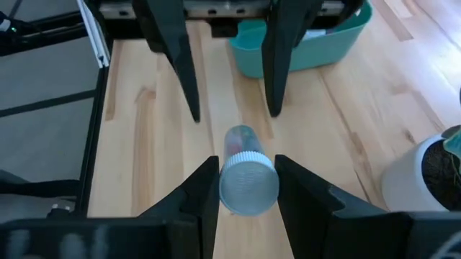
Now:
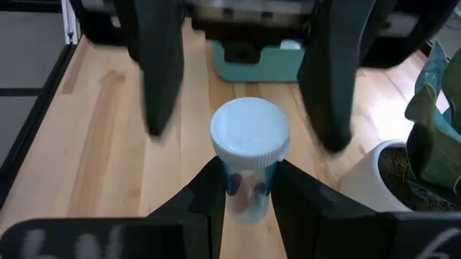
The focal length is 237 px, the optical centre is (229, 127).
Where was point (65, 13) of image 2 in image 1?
[92, 39]
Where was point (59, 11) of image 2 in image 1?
[87, 34]
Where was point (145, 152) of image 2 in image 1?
[183, 166]
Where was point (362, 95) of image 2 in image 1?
[408, 64]
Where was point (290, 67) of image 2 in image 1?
[317, 52]
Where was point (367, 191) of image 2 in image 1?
[410, 195]
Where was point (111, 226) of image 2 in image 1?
on the gripper
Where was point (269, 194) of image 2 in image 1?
on the gripper
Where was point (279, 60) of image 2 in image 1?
[302, 49]
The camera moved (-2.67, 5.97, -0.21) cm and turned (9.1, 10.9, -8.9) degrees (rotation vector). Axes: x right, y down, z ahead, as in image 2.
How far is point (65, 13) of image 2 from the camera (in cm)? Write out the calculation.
Match in image 1: (92, 39)
Lens distortion: small
Corrected for the turn = (92, 39) rotated by (-9.1, -10.9, 8.9) degrees = (49, 46)
Shift in y = 46 - 13 = 33 px
Pixels from centre = 46 - 127 = -81 px
Depth = (focal length * move down - pixels from centre * move ahead) / shift = (237 * 5.97 - (-81) * (-0.21)) / 33 = (1414.89 - 17.01) / 33 = 1397.88 / 33 = 42.4 cm
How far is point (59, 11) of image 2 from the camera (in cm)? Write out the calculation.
Match in image 1: (87, 34)
Lens distortion: small
Corrected for the turn = (87, 34) rotated by (-9.1, -10.9, 8.9) degrees = (44, 40)
Shift in y = 40 - 11 = 29 px
Pixels from centre = 40 - 127 = -87 px
Depth = (focal length * move down - pixels from centre * move ahead) / shift = (237 * 5.97 - (-87) * (-0.21)) / 29 = (1414.89 - 18.27) / 29 = 1396.62 / 29 = 48.2 cm
